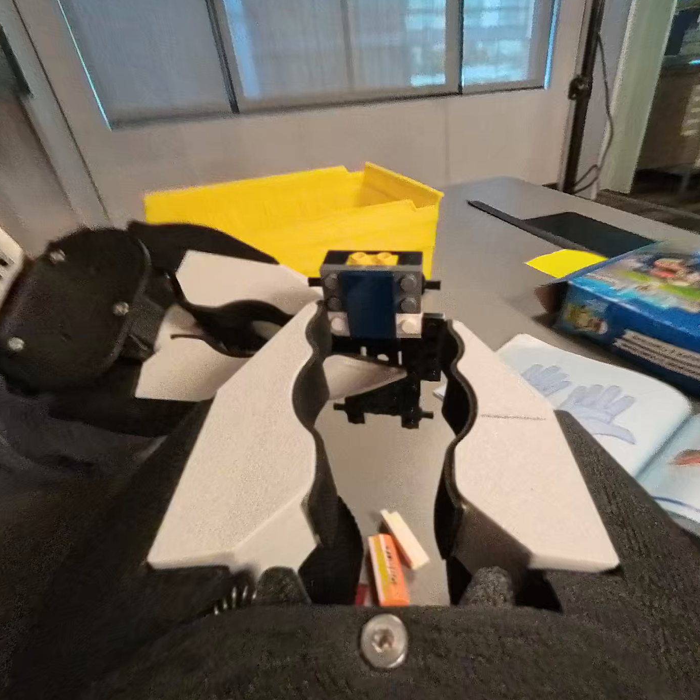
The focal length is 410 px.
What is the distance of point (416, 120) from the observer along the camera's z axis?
2857 millimetres

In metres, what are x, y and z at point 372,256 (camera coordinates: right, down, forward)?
(0.008, -0.031, 0.134)

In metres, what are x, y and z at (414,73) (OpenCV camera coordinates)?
(0.457, -1.882, 2.788)

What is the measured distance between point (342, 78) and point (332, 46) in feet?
0.567

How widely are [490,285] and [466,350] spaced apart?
0.358 metres

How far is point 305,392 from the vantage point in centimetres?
10.3

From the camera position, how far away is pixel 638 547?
6.0 cm

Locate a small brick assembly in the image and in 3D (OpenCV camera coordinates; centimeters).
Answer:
(371, 296), at (0.8, -1.7, 13.0)

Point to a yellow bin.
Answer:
[302,217]

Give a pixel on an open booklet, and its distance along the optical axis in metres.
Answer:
[693,465], 0.192 metres

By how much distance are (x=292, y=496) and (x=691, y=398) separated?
311 mm

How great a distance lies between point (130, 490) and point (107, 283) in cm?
12.6

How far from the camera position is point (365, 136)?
9.282 ft

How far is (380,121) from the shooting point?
2.811 m

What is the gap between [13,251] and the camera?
0.584 feet

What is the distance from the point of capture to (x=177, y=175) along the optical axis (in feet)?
8.800

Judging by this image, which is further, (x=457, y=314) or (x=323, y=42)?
(x=323, y=42)

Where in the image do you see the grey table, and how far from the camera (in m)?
(492, 238), 0.559 m

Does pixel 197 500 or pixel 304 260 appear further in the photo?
pixel 304 260

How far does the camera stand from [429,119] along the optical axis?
2874 millimetres

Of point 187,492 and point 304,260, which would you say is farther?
point 304,260
